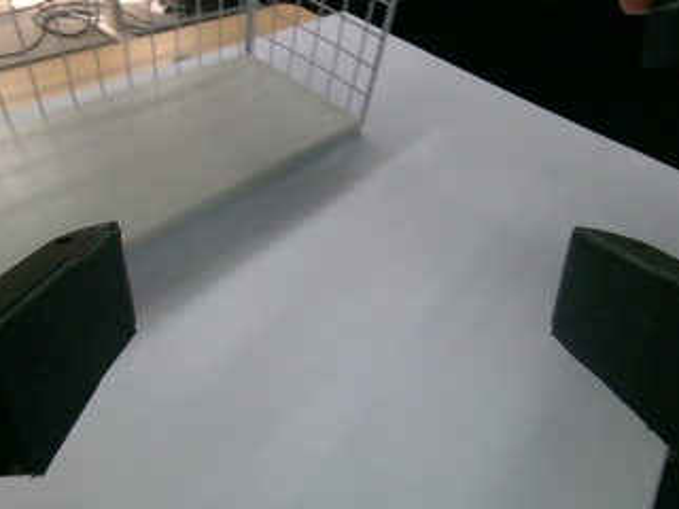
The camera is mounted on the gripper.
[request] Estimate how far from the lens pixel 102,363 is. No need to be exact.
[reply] 0.08 metres
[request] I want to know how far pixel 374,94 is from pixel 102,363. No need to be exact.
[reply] 0.46 metres
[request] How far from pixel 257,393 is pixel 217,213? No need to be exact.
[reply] 0.14 metres
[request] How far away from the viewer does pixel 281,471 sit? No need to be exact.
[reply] 0.22 metres
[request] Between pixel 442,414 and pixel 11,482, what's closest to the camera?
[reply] pixel 11,482
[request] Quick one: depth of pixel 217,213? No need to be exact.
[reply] 0.32 metres
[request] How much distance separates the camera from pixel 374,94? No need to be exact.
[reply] 0.49 metres
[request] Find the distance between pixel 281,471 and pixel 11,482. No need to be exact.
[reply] 0.12 metres
